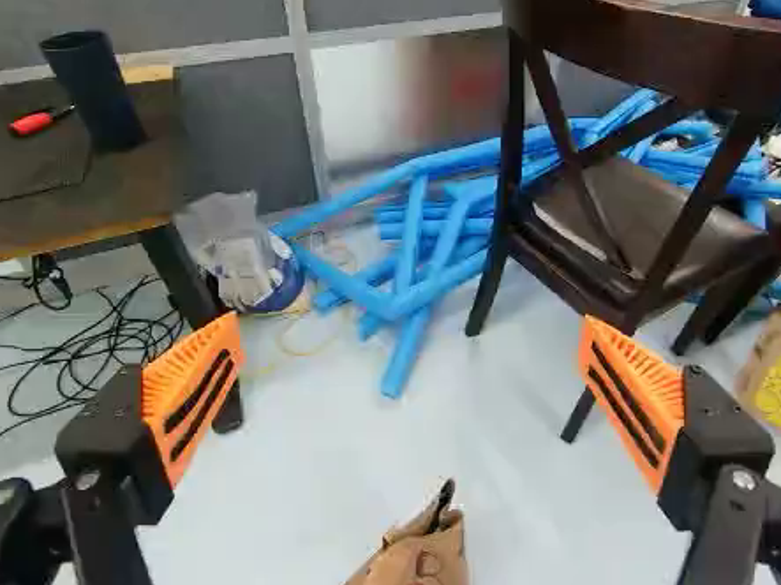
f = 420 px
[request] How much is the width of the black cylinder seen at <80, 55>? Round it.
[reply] approx. 8 centimetres
